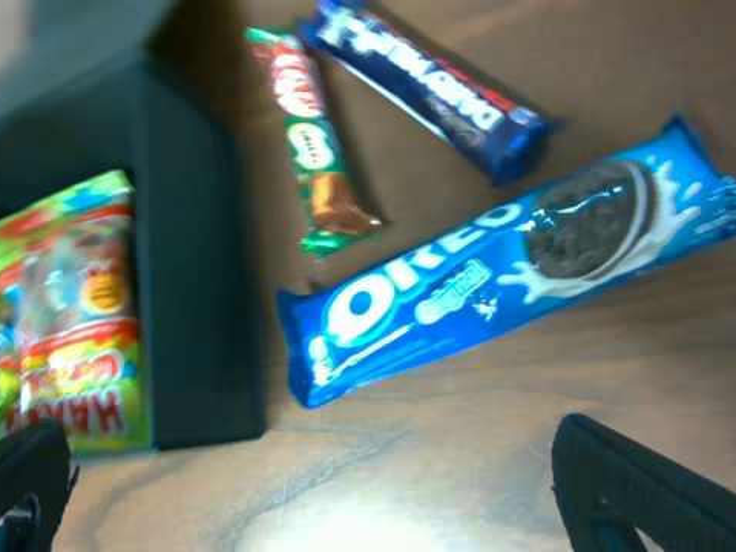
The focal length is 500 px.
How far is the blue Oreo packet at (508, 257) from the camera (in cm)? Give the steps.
Actual span ≈ 16.5 cm
Edge pixels: (288, 343), (721, 175)
Span in the image = sqrt((721 - 288)^2 + (343 - 175)^2) = 464 px
Distance from the camera = focal length * actual span / span in the image = 500 * 16.5 / 464 = 17.8 cm
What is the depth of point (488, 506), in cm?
20.2
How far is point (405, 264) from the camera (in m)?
0.20
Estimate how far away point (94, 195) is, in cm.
31.5
